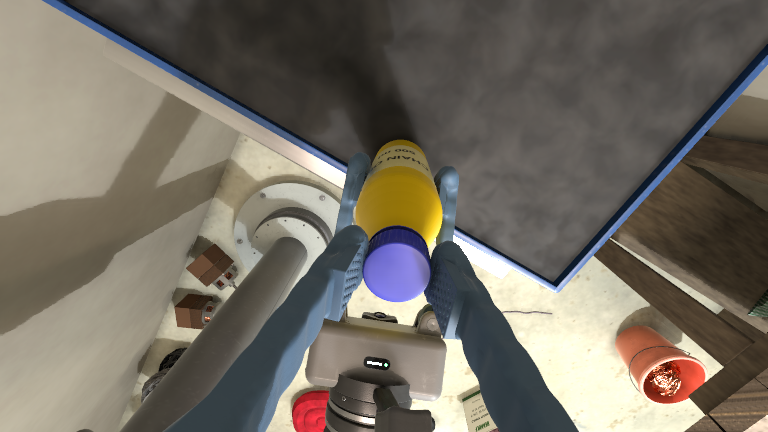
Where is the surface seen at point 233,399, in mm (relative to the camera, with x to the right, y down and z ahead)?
(-34, 42, 77)

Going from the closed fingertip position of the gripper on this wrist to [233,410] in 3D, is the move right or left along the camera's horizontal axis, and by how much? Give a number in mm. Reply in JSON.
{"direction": "left", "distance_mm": 40}

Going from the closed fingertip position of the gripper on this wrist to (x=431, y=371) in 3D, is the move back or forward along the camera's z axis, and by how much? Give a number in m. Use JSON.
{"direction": "forward", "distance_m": 0.066}

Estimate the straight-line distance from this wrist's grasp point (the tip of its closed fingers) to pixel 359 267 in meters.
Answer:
0.02

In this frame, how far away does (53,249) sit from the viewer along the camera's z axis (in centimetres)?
70.8

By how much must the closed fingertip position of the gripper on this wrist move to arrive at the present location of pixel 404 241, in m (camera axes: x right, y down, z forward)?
(0.003, -0.012, -0.014)

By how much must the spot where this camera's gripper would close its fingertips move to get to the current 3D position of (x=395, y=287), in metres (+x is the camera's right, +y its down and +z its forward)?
(-0.001, 0.011, -0.008)

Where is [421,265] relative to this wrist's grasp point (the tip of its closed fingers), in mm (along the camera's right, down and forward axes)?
(11, 0, -13)

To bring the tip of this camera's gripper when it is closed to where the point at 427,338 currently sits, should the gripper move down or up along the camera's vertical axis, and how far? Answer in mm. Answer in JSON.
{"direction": "down", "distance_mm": 65}

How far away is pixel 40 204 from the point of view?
61.6 centimetres

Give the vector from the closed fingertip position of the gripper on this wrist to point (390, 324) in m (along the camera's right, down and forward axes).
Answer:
(-0.001, 0.064, 0.099)

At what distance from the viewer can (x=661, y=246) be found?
113.1 centimetres

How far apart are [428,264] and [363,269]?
0.103 feet

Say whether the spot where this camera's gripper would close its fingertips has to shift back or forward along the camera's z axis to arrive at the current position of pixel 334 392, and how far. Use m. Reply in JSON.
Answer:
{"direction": "forward", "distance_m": 0.067}

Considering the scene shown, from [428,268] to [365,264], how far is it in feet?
0.10

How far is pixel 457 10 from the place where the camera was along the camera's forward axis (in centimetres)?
34.2

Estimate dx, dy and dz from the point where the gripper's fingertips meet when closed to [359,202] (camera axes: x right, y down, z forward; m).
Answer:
(-0.023, -0.033, 0.055)

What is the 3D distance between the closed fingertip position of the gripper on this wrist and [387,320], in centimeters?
13.3

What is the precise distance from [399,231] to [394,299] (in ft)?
0.11

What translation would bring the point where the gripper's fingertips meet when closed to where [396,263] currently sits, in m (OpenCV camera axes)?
(-0.001, -0.001, -0.013)
